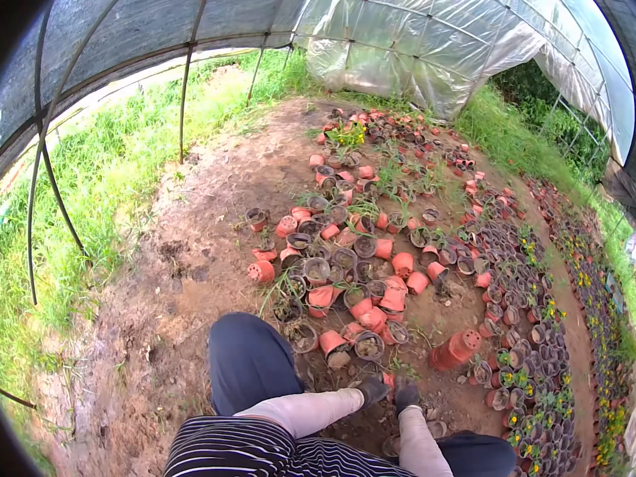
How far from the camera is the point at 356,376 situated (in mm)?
742

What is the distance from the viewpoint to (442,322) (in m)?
0.896

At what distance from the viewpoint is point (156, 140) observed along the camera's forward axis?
1486mm

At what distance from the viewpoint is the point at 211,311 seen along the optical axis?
84.7 cm

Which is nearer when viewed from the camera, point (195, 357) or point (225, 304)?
point (195, 357)

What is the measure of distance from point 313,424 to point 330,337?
41.0 cm

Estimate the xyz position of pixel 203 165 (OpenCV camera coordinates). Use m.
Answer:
(-0.754, -0.474, 1.430)

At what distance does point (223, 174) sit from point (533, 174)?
340.3cm

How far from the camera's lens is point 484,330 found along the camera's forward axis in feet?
2.803

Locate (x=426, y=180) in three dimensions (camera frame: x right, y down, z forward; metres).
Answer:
(0.706, -0.384, 1.467)

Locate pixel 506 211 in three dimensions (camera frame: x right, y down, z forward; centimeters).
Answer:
(143.7, -22.2, 146.6)

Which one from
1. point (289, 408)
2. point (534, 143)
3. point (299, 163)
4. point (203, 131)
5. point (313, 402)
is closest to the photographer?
point (289, 408)

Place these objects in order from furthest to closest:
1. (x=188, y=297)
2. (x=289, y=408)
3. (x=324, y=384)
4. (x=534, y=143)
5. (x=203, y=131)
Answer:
(x=534, y=143), (x=203, y=131), (x=188, y=297), (x=324, y=384), (x=289, y=408)

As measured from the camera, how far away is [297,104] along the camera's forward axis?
7.526 ft

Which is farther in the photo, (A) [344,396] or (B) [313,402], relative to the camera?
(A) [344,396]

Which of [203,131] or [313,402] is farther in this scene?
[203,131]

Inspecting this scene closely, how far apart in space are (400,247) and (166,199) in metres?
1.339

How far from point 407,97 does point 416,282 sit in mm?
2507

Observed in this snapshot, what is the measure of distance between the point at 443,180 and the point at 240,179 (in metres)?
1.360

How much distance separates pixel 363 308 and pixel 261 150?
1.246 meters

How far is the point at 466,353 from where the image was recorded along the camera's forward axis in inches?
24.01

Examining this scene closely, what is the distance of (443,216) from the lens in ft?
4.493

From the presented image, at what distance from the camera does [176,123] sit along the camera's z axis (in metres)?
1.718
